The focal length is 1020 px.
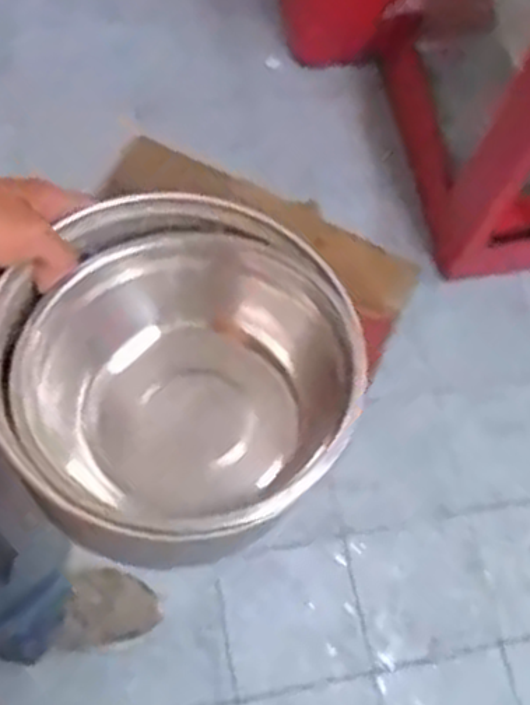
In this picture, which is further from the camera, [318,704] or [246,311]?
[318,704]

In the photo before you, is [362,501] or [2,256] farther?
[362,501]

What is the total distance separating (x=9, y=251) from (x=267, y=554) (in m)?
0.99

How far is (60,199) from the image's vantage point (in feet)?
2.12

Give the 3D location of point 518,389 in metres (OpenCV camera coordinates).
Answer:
(0.419, 0.061, 1.666)

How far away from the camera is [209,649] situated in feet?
4.86

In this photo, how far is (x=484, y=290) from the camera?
1.79m

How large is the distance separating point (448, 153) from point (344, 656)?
33.17 inches

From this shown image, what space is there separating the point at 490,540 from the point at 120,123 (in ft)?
3.22

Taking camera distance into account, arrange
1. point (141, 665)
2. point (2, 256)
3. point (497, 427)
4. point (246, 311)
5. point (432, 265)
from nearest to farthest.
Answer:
point (2, 256), point (246, 311), point (141, 665), point (497, 427), point (432, 265)

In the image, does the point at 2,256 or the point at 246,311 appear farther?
the point at 246,311

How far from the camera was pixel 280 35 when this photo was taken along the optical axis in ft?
6.09

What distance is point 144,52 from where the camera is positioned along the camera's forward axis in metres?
1.90

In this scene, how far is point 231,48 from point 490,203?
1.912 ft

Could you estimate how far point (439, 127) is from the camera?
5.675ft

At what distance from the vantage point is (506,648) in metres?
1.49

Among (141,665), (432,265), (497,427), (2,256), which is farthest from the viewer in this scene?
(432,265)

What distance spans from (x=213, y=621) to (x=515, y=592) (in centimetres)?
45.2

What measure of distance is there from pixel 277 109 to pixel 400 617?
915 mm

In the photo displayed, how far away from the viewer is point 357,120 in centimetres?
181.8

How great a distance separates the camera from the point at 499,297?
177.9 centimetres

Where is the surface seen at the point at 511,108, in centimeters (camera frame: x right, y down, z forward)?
(39.7, -39.4, 161.2)

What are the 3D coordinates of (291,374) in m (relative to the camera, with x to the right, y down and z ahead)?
(0.018, 0.015, 0.693)
